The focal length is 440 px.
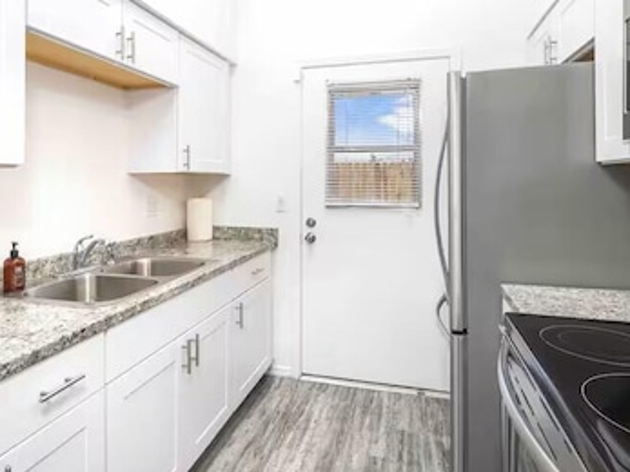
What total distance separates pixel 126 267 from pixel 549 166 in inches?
79.8

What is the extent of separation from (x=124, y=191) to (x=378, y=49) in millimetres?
1796

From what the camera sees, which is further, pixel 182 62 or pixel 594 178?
pixel 182 62

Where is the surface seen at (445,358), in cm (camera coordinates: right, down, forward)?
(79, 72, 289)

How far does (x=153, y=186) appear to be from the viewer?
2.71 meters

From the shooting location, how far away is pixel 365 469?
2.20 meters

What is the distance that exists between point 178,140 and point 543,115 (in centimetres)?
181

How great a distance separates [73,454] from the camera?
1305mm

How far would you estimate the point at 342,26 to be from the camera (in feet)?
9.21

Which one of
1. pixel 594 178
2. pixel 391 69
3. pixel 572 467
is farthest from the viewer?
pixel 391 69

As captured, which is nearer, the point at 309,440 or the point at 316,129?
the point at 309,440

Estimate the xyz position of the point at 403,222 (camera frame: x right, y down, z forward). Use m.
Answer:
(0.55, -0.11, 2.85)

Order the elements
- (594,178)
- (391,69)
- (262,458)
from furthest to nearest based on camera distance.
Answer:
(391,69) → (262,458) → (594,178)

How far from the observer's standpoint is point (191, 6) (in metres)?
2.33

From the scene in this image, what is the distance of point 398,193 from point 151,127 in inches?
60.6

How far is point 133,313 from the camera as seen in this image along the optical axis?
1513 mm

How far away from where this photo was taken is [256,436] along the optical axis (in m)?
2.43

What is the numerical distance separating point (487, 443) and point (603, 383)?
1067 millimetres

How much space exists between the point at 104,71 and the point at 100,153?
433 mm

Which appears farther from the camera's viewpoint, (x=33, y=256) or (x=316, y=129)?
(x=316, y=129)

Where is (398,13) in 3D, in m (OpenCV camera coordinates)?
(0.53, -1.45, 2.72)

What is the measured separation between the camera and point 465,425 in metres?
1.94

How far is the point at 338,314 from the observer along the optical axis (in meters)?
3.03
